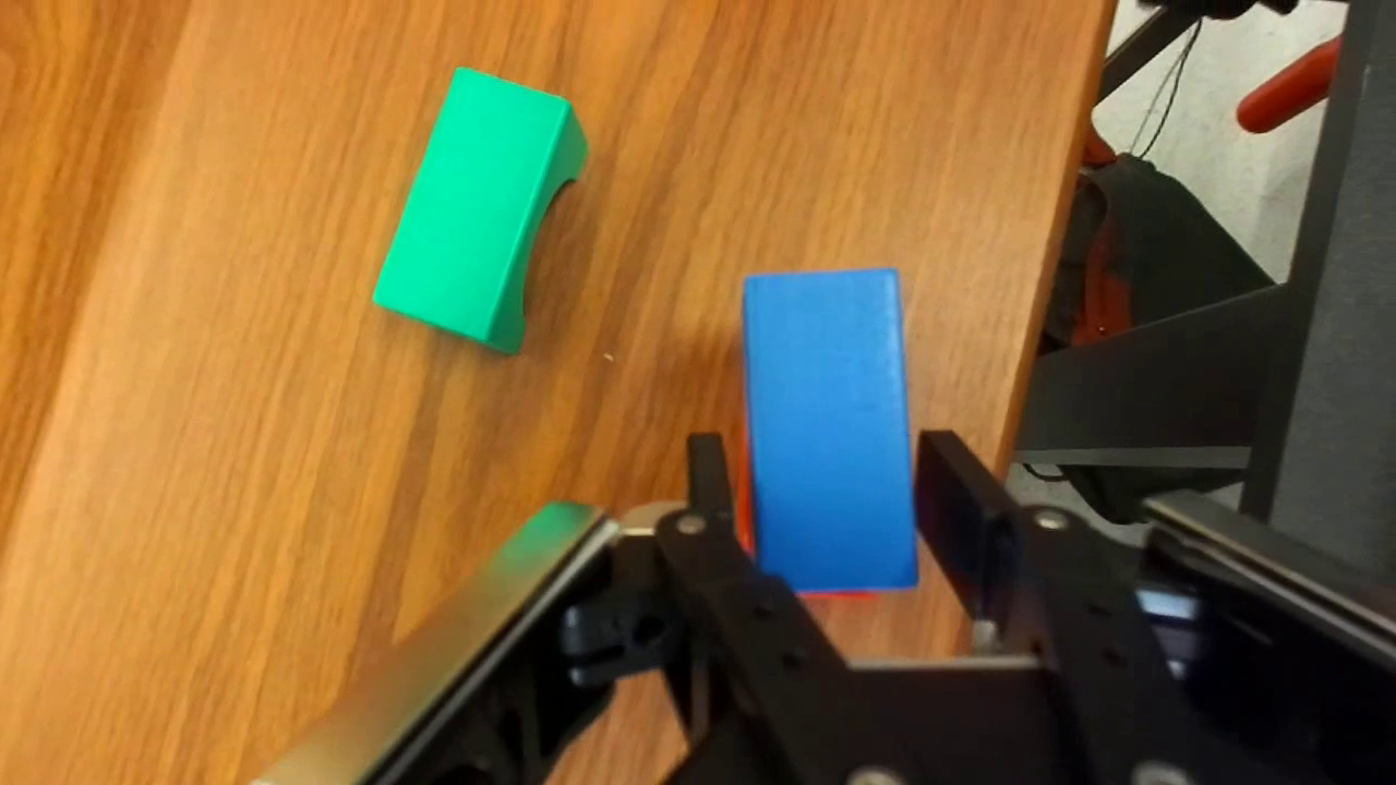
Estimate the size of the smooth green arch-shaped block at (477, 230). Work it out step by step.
Actual span ~ 6.1 cm
Endpoints: (442, 330), (528, 87)
Span in the image = sqrt((528 - 442)**2 + (330 - 87)**2) = 258 px
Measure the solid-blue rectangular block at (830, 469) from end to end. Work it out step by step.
Actual span ~ 6.1 cm
Endpoints: (821, 271), (837, 592)
Span in the image = sqrt((837 - 821)**2 + (592 - 271)**2) = 321 px
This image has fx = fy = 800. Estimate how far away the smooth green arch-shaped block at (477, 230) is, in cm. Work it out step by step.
Depth = focal length * actual span / span in the image = 800 * 6.1 / 258 = 18.9 cm
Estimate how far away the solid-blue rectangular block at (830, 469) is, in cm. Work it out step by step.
Depth = focal length * actual span / span in the image = 800 * 6.1 / 321 = 15.2 cm
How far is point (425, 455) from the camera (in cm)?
21.3
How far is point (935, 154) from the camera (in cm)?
21.5
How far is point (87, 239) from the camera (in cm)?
22.1
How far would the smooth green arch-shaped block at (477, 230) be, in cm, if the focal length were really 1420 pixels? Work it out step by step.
Depth = focal length * actual span / span in the image = 1420 * 6.1 / 258 = 33.6 cm
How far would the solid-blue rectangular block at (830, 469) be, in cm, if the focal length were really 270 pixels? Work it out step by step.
Depth = focal length * actual span / span in the image = 270 * 6.1 / 321 = 5.1 cm
